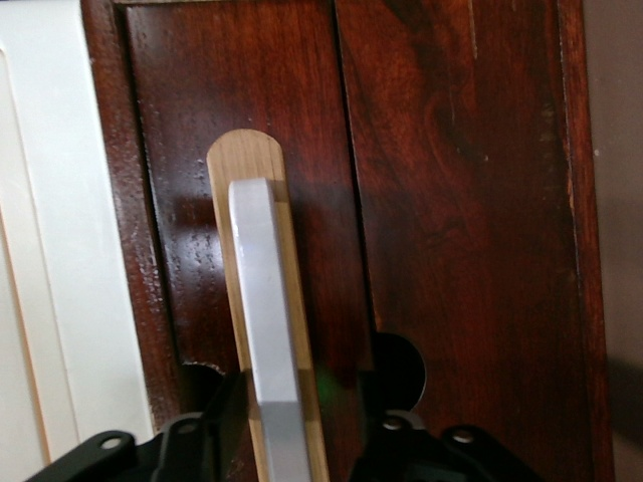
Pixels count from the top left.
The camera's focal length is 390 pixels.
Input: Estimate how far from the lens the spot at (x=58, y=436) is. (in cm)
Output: around 15.5 centimeters
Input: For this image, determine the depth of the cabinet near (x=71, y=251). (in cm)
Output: around 14.9 centimeters
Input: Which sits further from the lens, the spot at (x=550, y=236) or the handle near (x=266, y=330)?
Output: the spot at (x=550, y=236)
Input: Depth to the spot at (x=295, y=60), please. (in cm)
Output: around 15.2 centimeters
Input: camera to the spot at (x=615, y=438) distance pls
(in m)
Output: around 0.183 meters
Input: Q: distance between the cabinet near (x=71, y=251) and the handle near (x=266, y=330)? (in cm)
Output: around 8.5 centimeters
